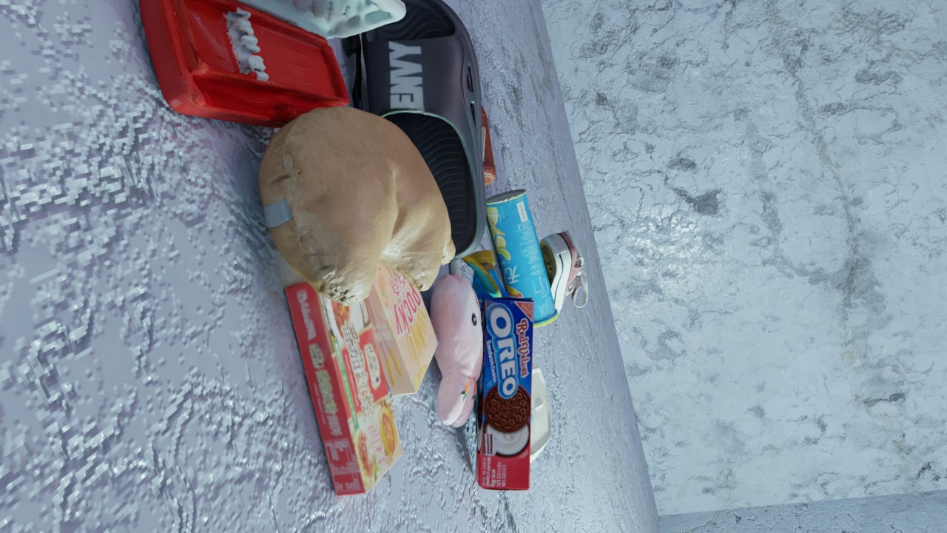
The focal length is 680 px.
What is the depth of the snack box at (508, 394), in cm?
75.4
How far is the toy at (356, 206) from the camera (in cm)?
51.2
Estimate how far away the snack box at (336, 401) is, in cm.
49.7
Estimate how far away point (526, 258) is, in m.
1.033
